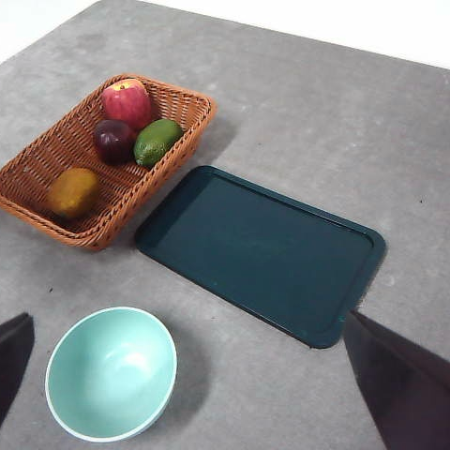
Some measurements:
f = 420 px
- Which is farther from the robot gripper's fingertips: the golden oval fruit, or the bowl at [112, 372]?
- The golden oval fruit
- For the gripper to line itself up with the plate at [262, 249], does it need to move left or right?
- Right
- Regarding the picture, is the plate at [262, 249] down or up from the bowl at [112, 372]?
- Up
